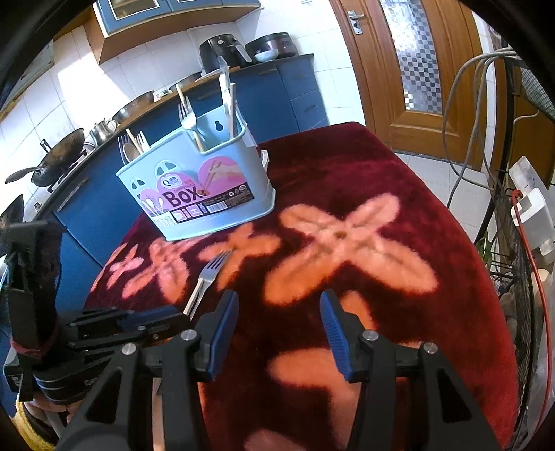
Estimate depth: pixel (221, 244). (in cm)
Around 25.1 cm.
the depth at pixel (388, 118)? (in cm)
Maybe 112.2 cm.
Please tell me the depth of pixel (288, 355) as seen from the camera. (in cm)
It's 13.4 cm away.
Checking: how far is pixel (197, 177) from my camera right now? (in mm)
Close to 228 mm.
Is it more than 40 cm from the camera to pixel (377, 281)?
Nope.
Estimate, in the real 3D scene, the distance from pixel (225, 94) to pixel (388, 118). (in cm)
138.4 cm
